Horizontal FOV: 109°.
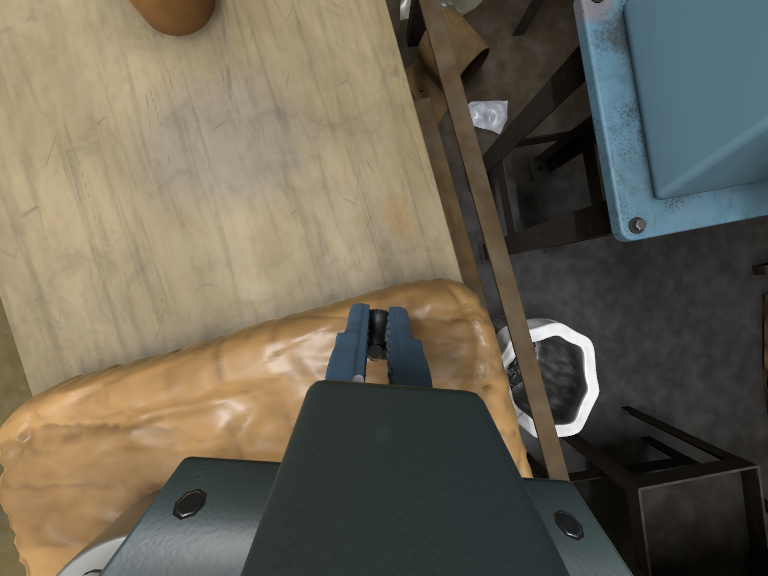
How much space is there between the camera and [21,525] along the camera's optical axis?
21.7 centimetres

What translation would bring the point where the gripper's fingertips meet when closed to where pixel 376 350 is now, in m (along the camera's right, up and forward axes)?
(-0.001, -0.018, -0.008)

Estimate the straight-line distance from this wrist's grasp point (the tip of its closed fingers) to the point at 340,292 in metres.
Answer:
0.119

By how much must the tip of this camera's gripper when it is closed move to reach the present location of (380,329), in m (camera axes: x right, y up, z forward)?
(0.001, -0.006, -0.008)

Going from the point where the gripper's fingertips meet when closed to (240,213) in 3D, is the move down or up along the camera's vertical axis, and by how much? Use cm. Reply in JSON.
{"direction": "up", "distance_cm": 9.2}

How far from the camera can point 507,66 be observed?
2.265ft

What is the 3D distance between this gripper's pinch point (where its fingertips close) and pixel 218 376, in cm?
15.1

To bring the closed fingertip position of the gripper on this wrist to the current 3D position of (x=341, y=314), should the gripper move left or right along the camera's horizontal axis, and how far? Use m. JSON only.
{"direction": "left", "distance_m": 0.033}

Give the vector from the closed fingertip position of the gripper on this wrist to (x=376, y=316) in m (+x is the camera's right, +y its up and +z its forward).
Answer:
(-0.001, 0.002, -0.009)

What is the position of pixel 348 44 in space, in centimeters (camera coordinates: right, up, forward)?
(-3.6, 24.4, 27.6)

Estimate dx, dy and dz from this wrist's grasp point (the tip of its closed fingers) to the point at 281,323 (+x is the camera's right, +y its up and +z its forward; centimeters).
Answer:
(-8.7, -1.3, 7.4)

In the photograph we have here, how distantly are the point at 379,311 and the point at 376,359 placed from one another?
0.029 metres

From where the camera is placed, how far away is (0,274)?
10.30 inches

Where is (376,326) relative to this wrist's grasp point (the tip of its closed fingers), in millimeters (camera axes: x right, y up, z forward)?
(-1, -4, -8)

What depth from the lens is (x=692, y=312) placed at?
0.724 m

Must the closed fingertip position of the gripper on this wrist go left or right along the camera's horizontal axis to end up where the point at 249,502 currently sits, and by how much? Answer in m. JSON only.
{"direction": "left", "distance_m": 0.020}

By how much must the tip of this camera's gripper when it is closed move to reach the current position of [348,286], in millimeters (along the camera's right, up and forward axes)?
(-32, 20, 111)

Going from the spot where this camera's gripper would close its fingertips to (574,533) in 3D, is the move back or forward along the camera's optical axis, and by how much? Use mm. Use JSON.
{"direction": "back", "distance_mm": 119}
